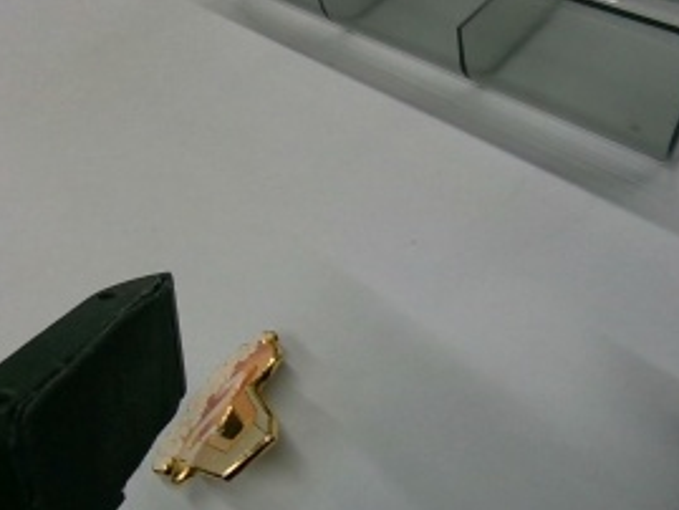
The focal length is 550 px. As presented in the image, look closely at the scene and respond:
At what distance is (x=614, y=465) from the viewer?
10.3 centimetres

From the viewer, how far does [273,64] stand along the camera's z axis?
19.8 centimetres

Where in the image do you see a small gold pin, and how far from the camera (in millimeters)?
(228, 410), 122 millimeters

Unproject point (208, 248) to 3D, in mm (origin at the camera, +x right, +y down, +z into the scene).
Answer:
(-37, -2, 160)

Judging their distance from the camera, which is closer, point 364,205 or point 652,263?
point 652,263

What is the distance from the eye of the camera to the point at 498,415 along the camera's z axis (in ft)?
0.373

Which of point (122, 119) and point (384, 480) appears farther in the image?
point (122, 119)

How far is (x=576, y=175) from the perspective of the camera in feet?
0.460

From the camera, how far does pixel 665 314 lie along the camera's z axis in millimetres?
115

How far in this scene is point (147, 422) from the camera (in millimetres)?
83

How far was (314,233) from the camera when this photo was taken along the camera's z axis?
6.01 inches

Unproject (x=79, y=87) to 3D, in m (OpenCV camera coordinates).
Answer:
(-0.099, -0.065, 0.221)

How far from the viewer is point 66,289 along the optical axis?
16.5cm

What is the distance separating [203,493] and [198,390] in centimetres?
2.4

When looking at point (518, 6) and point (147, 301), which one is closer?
point (147, 301)

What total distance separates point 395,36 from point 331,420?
118 millimetres

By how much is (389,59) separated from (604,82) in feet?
0.267

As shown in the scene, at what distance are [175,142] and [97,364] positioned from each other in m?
0.130
